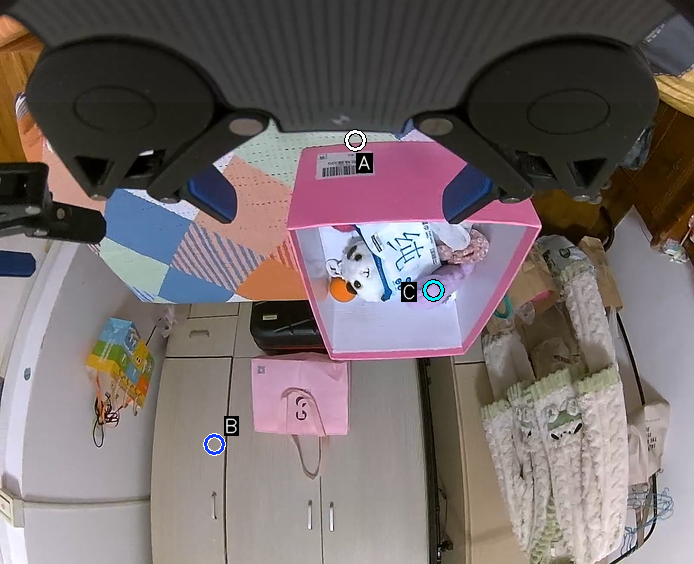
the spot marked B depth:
105.3 centimeters
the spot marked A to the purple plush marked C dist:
17.4 centimeters
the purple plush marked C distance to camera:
33.8 centimeters
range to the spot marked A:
28.4 centimeters
